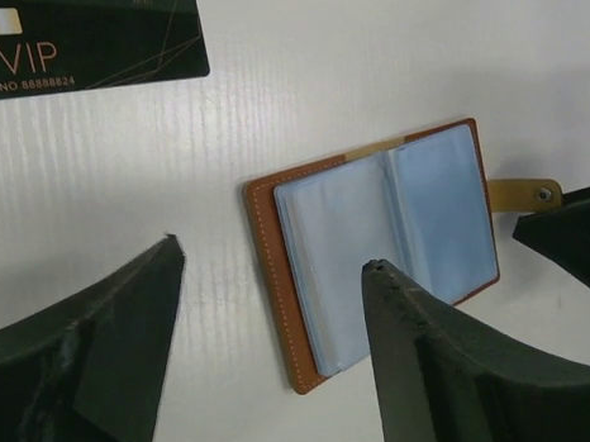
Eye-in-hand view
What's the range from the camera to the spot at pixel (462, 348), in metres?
Approximately 0.080 metres
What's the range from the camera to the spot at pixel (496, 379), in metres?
Approximately 0.061 metres
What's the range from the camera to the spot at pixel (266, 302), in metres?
Approximately 0.229 metres
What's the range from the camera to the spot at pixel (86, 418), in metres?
Approximately 0.088 metres
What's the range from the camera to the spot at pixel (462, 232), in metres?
Approximately 0.282 metres
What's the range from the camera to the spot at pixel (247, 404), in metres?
Approximately 0.226 metres
